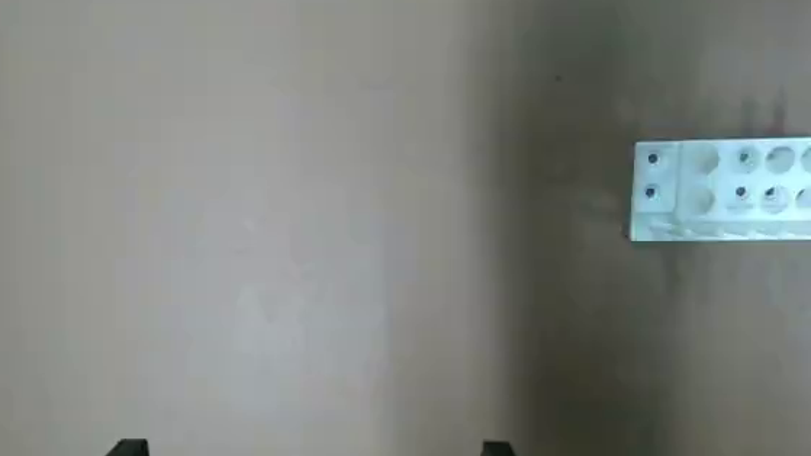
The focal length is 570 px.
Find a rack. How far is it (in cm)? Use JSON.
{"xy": [721, 192], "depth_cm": 51.1}
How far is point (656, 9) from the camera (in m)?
0.535
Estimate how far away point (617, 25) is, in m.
0.541
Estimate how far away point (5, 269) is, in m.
0.632
